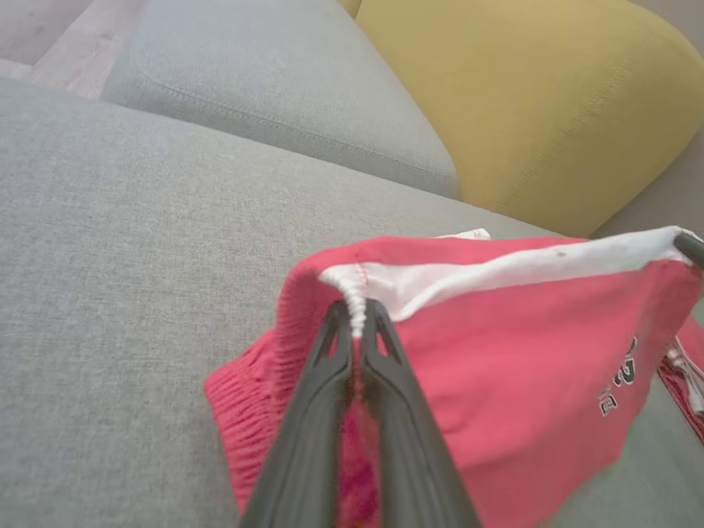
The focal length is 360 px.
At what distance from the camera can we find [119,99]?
44.4cm

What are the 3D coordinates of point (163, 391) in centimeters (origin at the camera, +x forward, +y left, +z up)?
(15.5, 8.3, -5.7)

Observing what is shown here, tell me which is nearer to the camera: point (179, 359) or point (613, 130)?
point (179, 359)

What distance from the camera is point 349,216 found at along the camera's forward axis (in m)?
0.312

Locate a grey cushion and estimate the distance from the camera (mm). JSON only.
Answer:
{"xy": [281, 95], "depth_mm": 508}

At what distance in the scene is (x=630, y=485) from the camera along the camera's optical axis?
23.7cm

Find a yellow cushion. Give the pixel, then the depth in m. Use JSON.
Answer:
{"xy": [545, 103], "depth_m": 0.585}

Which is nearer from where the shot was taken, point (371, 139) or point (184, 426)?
point (184, 426)

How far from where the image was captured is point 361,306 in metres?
0.094

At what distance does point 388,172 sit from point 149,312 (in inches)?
18.21

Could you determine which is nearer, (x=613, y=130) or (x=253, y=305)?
(x=253, y=305)

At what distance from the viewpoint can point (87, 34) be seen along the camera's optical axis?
112.0 cm

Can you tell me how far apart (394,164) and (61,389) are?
0.520 metres

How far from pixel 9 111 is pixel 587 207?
0.815 metres

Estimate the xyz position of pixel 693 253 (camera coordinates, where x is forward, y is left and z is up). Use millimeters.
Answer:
(232, -231, 8)

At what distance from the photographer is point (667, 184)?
67.7cm

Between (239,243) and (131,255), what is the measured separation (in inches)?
2.44

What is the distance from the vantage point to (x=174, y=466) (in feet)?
0.454

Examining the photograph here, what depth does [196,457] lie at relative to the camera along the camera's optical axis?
144 mm
